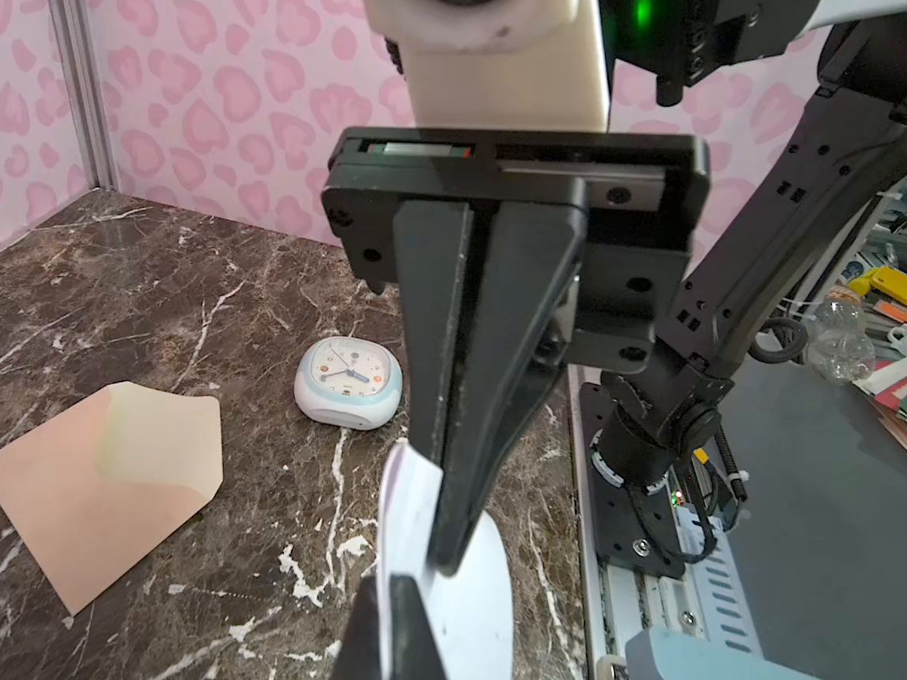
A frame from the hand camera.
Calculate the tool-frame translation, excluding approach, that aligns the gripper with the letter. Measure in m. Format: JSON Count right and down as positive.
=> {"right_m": 0.021, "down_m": 0.026}
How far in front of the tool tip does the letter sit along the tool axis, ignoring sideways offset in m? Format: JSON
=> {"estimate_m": 0.016}
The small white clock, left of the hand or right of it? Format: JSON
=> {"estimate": "left"}
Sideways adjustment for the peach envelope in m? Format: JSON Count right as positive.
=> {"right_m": -0.236}
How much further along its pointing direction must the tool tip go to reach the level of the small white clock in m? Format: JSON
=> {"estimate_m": 0.366}
